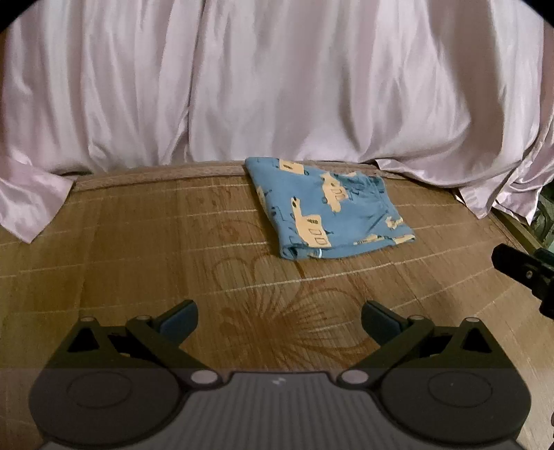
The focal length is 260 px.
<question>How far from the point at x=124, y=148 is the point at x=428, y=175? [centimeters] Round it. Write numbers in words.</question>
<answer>sixty-six centimetres</answer>
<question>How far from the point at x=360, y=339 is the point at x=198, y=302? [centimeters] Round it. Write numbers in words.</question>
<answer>sixteen centimetres</answer>
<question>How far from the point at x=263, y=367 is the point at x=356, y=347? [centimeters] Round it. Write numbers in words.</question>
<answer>nine centimetres</answer>
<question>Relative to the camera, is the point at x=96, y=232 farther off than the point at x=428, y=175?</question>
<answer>no</answer>
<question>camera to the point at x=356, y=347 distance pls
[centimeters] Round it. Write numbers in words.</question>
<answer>twenty-three centimetres</answer>
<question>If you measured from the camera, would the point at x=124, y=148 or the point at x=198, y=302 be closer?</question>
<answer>the point at x=198, y=302</answer>
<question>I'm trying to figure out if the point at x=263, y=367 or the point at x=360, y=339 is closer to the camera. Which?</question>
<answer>the point at x=263, y=367</answer>
